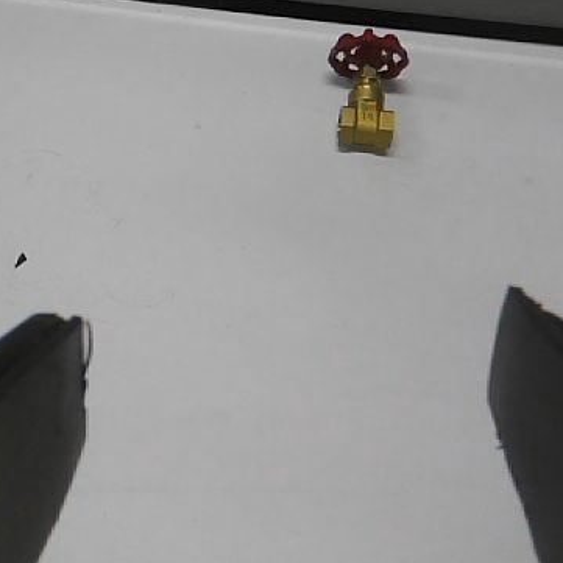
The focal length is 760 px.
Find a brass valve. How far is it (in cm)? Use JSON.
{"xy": [367, 58], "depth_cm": 49.7}
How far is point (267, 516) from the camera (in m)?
0.345
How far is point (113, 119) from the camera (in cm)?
48.3
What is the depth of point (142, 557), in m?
0.331
